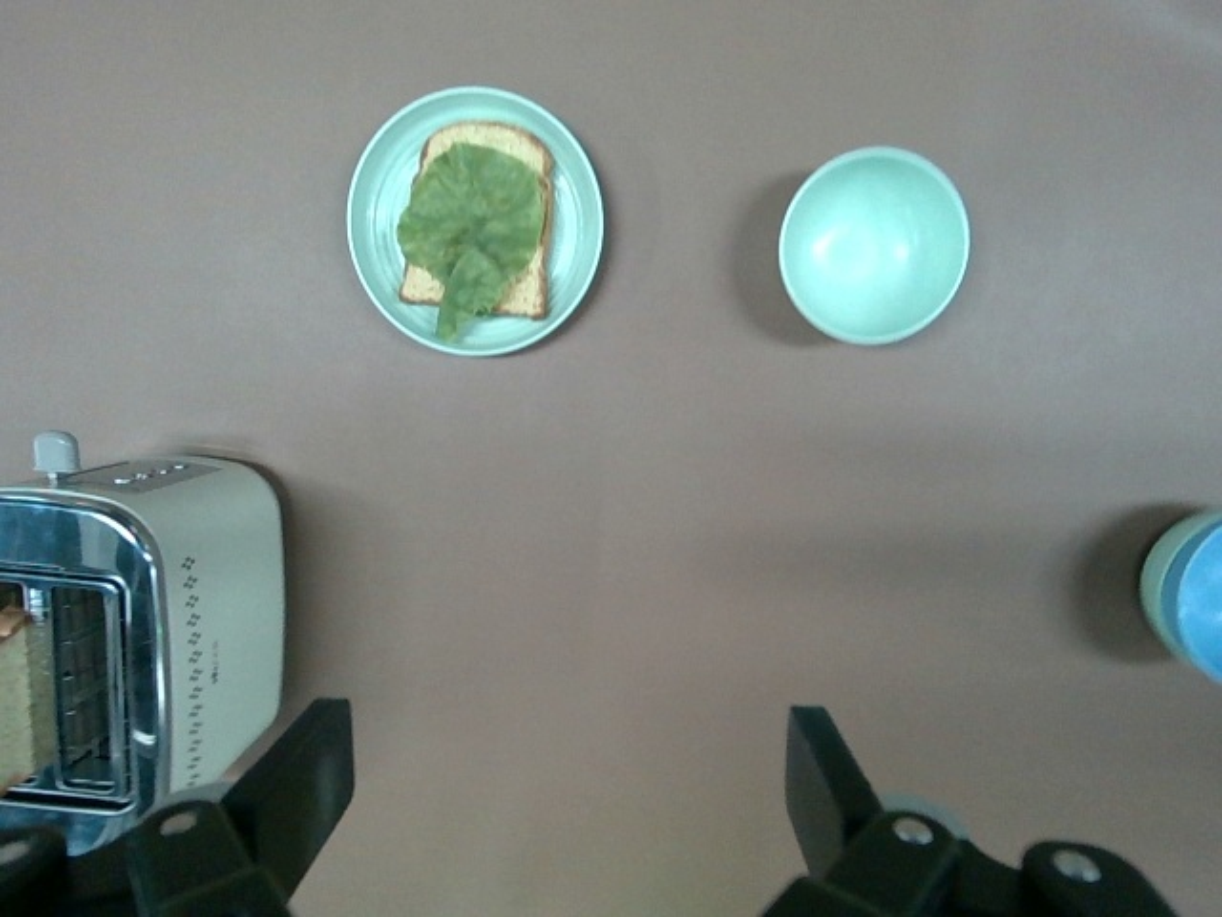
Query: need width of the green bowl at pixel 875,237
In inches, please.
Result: Roughly 5.3in.
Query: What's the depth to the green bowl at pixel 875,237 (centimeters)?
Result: I'd estimate 56.8cm.
